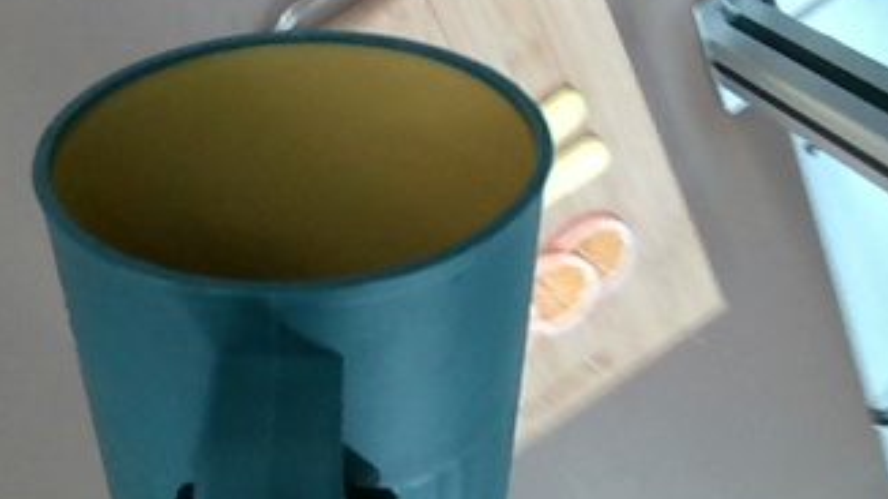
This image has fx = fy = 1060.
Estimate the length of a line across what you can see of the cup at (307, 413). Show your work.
Real span ≈ 6.7 cm
Edges: (105, 463), (521, 362)
Span in the image = √((521 − 105)² + (463 − 362)²) = 428 px
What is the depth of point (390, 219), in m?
0.19
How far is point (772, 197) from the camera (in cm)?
68.3
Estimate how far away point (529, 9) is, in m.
0.54
